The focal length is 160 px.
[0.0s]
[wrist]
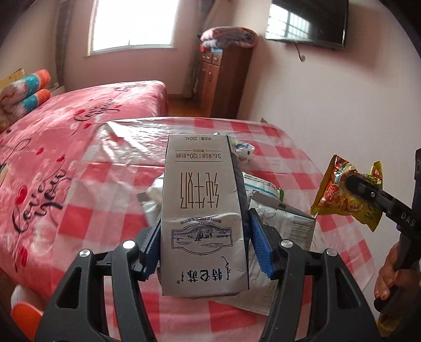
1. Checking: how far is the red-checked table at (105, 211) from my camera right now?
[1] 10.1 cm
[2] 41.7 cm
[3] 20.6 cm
3
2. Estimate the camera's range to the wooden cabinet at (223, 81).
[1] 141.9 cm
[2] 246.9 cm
1
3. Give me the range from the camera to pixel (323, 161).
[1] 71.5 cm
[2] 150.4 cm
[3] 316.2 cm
1
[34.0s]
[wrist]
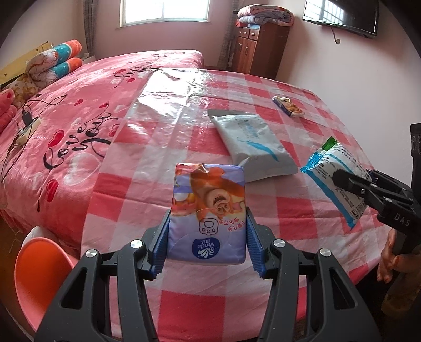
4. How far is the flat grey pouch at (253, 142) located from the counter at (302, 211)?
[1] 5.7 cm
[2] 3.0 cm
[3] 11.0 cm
3
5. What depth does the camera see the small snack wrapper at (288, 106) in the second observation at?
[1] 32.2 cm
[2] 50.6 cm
1
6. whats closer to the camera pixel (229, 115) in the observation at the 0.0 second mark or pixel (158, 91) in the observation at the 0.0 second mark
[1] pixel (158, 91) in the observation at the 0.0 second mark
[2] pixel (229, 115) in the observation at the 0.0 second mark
1
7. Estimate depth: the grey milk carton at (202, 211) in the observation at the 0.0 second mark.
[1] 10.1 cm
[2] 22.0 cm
1
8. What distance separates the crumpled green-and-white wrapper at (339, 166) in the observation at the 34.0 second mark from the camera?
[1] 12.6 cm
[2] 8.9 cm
1
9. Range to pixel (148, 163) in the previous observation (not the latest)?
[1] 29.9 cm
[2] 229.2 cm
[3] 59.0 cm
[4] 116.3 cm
1
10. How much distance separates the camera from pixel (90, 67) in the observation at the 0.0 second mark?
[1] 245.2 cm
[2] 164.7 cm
2
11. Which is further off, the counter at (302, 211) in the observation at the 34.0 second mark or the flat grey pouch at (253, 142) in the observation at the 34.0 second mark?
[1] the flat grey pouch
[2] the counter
1
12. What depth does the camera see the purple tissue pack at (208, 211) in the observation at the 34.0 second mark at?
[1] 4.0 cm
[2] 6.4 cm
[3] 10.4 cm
3
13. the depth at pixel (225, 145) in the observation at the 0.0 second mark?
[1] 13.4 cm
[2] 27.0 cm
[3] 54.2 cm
1
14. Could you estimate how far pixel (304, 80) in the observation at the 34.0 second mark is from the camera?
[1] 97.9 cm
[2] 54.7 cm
1
